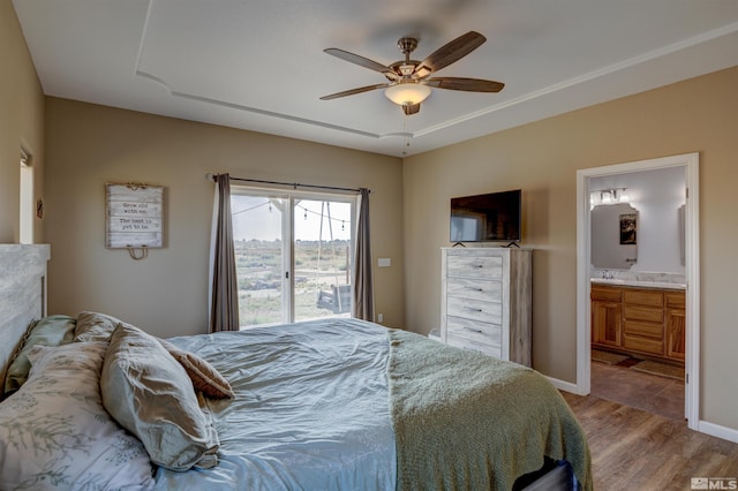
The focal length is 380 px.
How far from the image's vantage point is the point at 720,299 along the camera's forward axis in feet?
9.30

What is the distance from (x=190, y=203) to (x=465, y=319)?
10.3ft

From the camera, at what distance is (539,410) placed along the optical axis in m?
1.80

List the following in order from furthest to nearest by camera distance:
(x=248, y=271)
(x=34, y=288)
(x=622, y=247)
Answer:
(x=622, y=247), (x=248, y=271), (x=34, y=288)

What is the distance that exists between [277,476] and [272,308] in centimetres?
341

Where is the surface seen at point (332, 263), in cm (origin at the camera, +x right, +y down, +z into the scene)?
(-48, 23, 498)

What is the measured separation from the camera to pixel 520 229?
3.95m

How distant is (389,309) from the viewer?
213 inches

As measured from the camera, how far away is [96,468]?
3.25 feet

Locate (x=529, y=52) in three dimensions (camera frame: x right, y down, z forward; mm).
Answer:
(1116, -1340, 2631)

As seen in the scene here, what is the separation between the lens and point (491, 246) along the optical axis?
4336 mm

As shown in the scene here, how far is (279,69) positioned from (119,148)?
6.01 ft

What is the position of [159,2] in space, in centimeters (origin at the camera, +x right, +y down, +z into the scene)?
(-117, -136, 212)

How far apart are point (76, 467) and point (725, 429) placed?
3914 millimetres

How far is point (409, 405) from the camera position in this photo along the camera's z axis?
62.8 inches

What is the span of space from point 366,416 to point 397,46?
232cm

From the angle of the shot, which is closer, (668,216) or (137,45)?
(137,45)

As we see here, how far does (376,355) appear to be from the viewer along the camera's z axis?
7.70ft

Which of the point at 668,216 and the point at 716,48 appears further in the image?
the point at 668,216

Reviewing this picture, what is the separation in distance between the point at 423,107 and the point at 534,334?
2594 millimetres

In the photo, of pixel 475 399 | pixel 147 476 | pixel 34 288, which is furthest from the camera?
pixel 34 288

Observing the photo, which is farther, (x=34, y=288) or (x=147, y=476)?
(x=34, y=288)

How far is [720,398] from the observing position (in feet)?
9.29
